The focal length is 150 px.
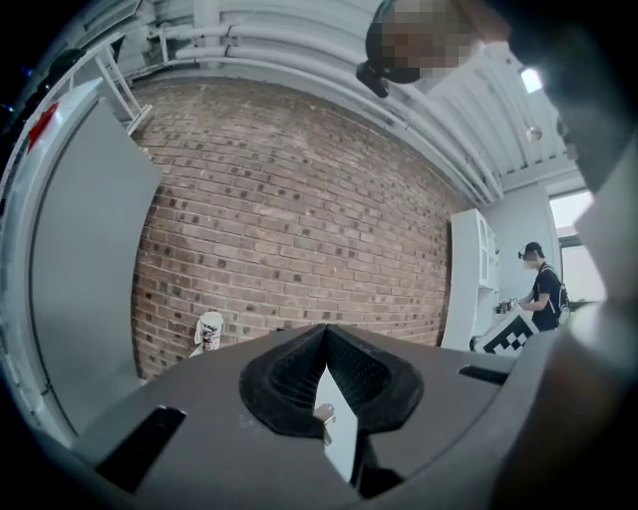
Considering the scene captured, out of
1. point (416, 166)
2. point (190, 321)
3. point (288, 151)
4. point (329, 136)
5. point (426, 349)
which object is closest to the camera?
point (426, 349)

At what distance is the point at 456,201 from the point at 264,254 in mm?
2028

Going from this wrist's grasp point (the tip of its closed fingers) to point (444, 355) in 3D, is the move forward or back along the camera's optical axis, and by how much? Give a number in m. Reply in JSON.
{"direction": "back", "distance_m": 0.056}

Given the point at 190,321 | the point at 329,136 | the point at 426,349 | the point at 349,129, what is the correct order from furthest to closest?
the point at 349,129
the point at 329,136
the point at 190,321
the point at 426,349

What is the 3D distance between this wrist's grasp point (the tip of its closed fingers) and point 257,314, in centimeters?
64.1

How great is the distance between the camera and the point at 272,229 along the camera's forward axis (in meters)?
0.687

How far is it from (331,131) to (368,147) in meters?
0.294

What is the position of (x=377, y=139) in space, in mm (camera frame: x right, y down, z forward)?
(453, -897, 993)

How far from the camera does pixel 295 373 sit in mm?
69

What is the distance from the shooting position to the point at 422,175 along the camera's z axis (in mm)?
1134

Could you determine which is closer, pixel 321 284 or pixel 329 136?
pixel 321 284

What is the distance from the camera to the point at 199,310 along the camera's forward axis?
1.789 feet

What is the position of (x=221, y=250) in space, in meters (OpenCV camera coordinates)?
(-0.443, -0.007, 0.604)

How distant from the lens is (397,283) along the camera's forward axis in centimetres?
89.9

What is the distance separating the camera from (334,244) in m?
0.781

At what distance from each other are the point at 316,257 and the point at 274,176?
470mm

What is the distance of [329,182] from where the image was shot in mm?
807

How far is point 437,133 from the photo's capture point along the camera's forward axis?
908mm

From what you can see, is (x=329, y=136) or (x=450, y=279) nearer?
(x=329, y=136)

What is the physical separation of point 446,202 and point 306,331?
181.4cm

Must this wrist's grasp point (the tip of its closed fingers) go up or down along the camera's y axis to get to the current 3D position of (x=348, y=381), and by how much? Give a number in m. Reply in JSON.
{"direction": "down", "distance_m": 0.027}

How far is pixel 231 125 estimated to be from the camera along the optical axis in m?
0.647

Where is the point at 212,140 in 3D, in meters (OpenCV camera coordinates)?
(-0.595, -0.617, 0.610)

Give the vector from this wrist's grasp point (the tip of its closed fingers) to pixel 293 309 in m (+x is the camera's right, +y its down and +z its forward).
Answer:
(-0.136, 0.220, 0.574)

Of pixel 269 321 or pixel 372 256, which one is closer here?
pixel 269 321

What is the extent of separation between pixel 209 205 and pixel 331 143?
79.9cm

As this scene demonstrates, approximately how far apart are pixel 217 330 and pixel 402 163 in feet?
5.264
